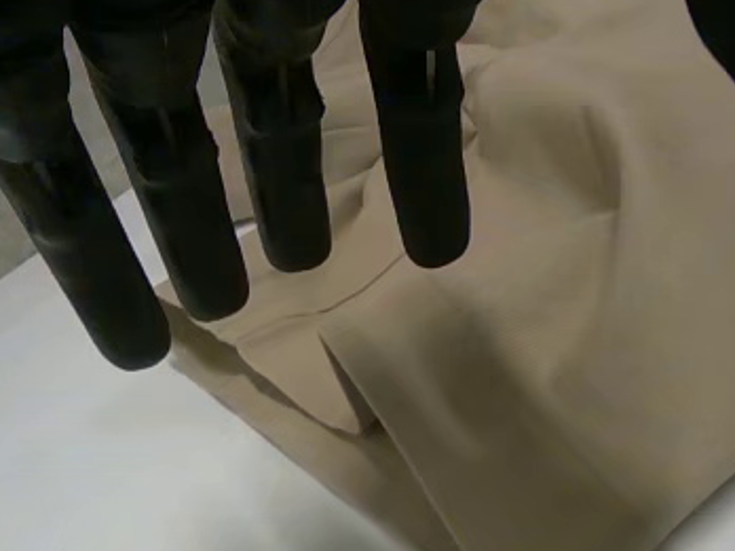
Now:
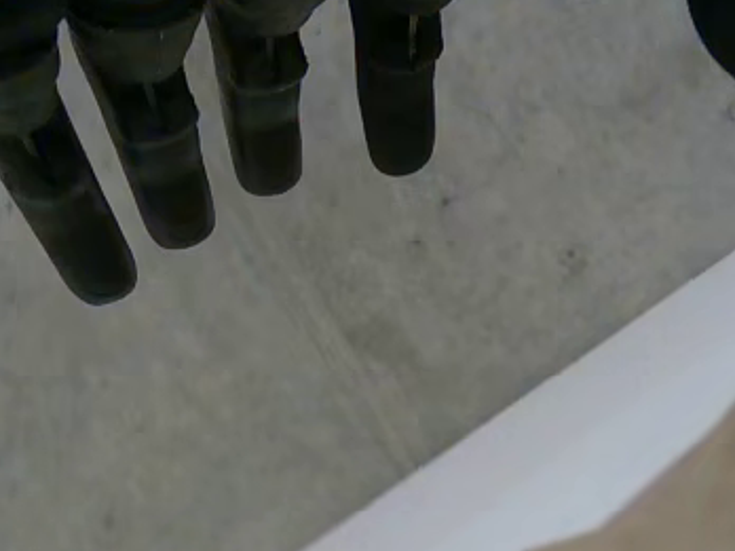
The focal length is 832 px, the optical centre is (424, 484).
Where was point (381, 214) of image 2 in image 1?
out of view
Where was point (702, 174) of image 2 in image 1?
out of view
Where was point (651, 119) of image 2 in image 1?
out of view
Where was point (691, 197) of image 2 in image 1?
out of view
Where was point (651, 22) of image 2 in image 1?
out of view
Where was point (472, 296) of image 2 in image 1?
out of view
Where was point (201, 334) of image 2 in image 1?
out of view
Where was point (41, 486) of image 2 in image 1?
out of view
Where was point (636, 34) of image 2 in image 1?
out of view
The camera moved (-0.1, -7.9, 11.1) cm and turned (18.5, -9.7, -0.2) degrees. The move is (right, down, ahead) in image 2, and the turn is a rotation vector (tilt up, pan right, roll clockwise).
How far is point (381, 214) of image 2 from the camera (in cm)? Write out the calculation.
In image 1: out of view, so can't triangulate
Estimated depth ~ 63.1 cm
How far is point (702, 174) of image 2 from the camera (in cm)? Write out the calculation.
In image 1: out of view, so can't triangulate
Estimated depth ~ 71.9 cm
